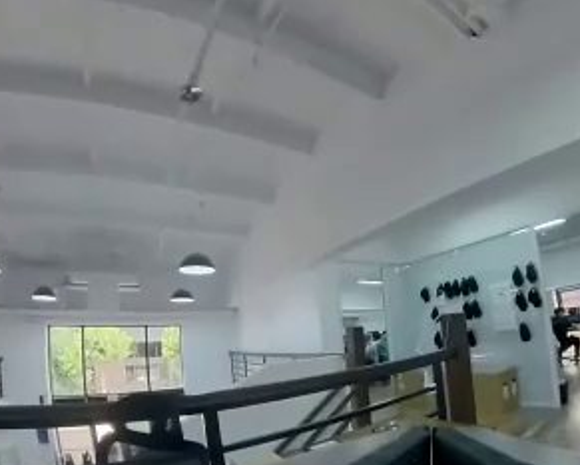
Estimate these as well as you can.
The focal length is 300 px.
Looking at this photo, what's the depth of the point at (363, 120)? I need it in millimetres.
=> ~3182 millimetres
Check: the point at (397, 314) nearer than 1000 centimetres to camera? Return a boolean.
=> true
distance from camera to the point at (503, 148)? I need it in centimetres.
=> ~158.7 centimetres
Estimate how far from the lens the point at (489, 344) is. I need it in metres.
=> ~3.185 metres
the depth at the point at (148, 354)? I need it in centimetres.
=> ~654.7 centimetres
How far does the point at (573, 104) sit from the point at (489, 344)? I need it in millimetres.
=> ~3245 millimetres
